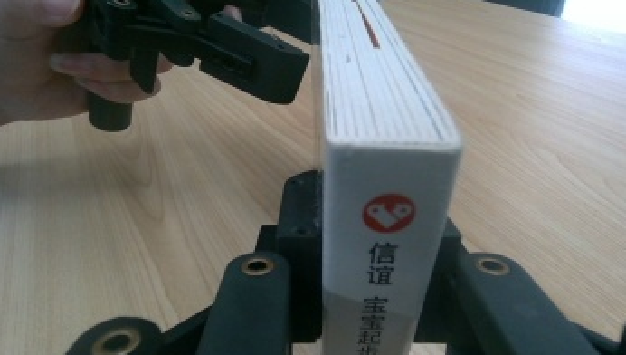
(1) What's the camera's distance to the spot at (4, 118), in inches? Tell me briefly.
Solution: The camera sees the spot at (4, 118) at a depth of 8.7 in.
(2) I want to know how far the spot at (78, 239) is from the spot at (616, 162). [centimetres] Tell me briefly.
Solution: The distance of the spot at (78, 239) from the spot at (616, 162) is about 32.8 cm.
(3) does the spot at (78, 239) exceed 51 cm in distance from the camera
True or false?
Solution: False
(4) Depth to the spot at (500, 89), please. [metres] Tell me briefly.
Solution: The spot at (500, 89) sits 0.332 m from the camera.
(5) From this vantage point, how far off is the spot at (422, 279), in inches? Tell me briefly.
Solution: The range from the camera to the spot at (422, 279) is 2.5 in.
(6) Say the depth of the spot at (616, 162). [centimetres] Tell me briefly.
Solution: From the lens, the spot at (616, 162) is about 24.3 cm away.
